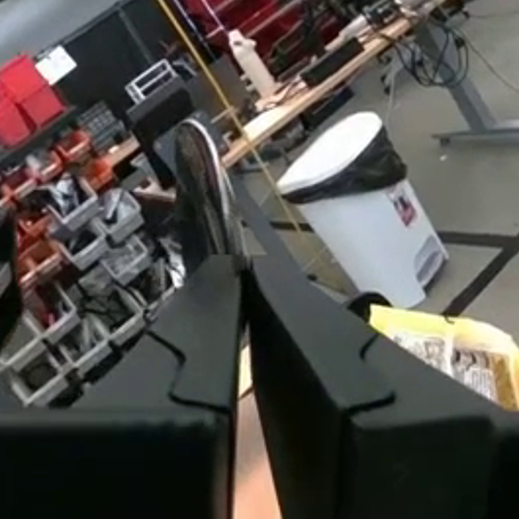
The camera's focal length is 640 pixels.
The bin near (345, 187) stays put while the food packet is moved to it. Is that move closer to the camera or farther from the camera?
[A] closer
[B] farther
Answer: [B]
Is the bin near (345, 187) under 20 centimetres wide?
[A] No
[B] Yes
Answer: [A]
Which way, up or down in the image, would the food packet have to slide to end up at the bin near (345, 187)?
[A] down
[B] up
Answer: [B]
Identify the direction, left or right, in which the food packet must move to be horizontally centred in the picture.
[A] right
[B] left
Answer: [B]
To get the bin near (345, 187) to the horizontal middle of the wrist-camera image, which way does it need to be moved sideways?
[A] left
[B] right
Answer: [A]
